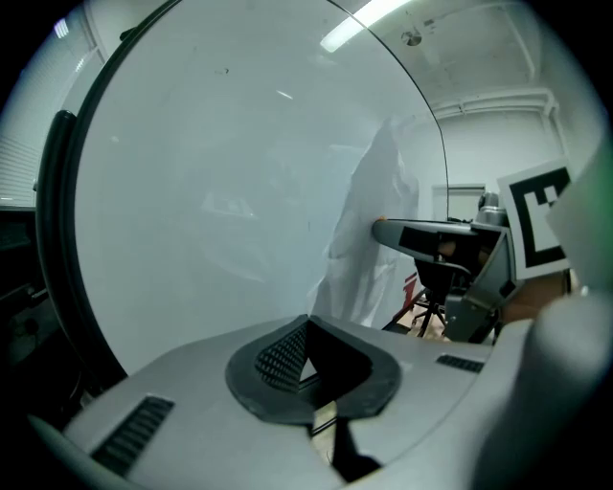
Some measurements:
paper (x, y):
(358,251)
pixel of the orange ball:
No orange ball visible.
farther item, the surface at (256,164) vs the surface at (357,167):
The surface at (357,167).
